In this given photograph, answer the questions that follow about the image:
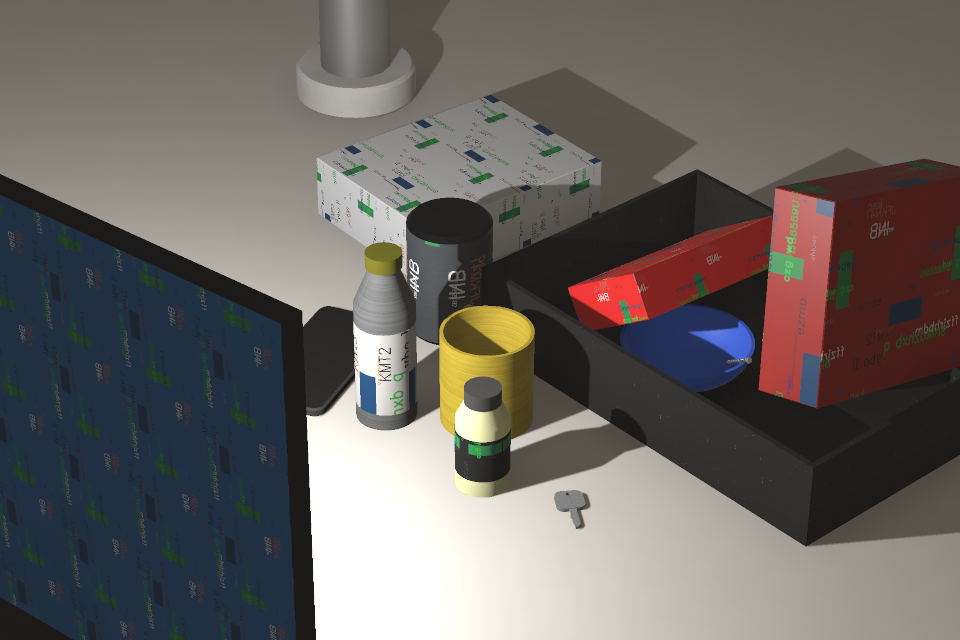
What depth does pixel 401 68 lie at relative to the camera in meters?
2.513

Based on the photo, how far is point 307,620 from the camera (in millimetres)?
1491

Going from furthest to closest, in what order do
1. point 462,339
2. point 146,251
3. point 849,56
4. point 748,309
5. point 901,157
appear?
point 849,56 > point 901,157 > point 748,309 > point 462,339 > point 146,251

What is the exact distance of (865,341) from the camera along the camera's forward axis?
192.8 cm

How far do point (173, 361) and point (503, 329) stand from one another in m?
0.627

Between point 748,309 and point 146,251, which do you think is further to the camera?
point 748,309

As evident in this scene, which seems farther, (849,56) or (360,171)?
(849,56)

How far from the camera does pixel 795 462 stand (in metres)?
1.890

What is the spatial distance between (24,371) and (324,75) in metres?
0.982

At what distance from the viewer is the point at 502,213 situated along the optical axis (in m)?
2.250

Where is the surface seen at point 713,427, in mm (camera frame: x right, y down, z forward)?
(183, 84, 1952)

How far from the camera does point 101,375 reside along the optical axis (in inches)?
59.61

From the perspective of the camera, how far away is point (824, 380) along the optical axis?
6.237ft

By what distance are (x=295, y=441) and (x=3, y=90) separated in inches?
48.29

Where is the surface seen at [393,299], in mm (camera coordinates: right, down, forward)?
(-69, -16, 1984)

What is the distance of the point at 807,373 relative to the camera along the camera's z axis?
74.94 inches

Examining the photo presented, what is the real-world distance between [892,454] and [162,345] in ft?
2.327

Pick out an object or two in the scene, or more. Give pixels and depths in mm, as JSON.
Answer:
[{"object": "box", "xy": [674, 275], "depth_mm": 2072}, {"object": "bowl", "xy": [692, 345], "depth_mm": 2136}]
